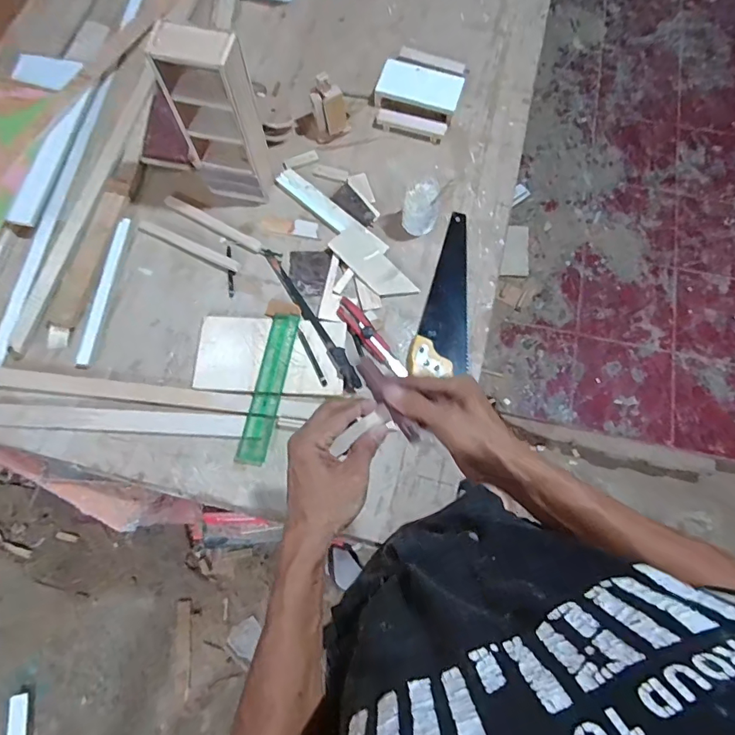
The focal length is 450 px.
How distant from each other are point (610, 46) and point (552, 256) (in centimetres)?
107.5

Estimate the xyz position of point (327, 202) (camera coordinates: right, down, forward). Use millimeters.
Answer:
(-75, -315, 850)

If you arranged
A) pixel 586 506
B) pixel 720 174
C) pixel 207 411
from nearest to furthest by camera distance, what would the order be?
1. pixel 586 506
2. pixel 207 411
3. pixel 720 174

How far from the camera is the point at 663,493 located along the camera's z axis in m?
1.36

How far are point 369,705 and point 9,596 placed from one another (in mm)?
1572

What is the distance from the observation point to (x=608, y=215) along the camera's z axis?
4.974 feet

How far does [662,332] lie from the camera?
54.52 inches

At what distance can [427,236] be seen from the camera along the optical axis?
84.1 cm

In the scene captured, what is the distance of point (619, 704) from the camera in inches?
8.02

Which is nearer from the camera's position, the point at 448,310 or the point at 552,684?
the point at 552,684

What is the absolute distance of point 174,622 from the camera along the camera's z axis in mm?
1328

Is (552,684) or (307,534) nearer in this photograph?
(552,684)

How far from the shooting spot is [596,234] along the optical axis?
1.50 meters

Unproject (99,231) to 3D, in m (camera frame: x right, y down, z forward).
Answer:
(-0.488, -0.249, 0.826)

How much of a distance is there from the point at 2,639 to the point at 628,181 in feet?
8.08

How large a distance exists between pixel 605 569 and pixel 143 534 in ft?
4.72

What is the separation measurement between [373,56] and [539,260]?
2.719 feet

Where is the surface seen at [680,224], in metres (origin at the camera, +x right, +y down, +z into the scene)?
(1.074, -0.491, 1.502)

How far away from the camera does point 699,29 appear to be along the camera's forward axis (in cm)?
187.9

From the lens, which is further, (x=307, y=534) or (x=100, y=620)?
(x=100, y=620)

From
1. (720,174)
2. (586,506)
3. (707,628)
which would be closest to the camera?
(707,628)

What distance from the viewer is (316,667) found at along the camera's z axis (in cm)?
35.6

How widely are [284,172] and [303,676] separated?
32.46 inches
